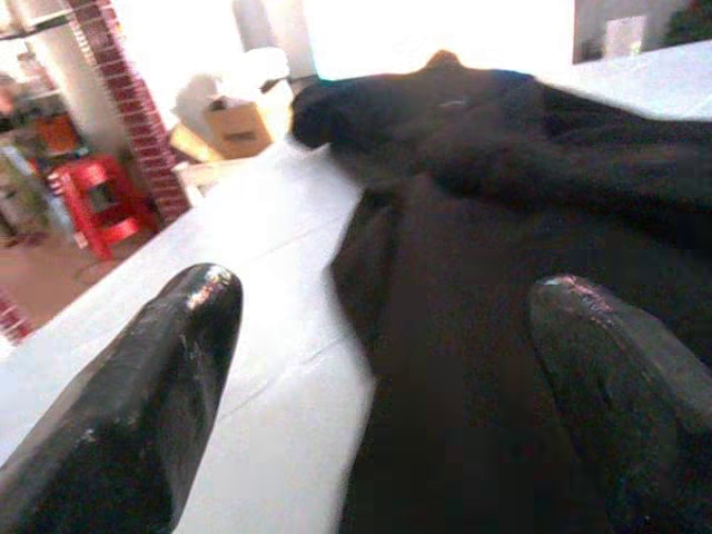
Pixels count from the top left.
[request] How much distance separates the camera from the surface at <151, 470>? Report lengths in cm. Leave out the unit.
[reply] 6.2
[request] What is the true 3D distance from the surface at <471, 224> to the surface at <151, 470>? Report lengths in cm. Leave out the unit.
[reply] 17.5
[request] In terms of distance from the camera, does the surface at <317, 385> exceed the surface at <327, 312>?
[reply] Nope.
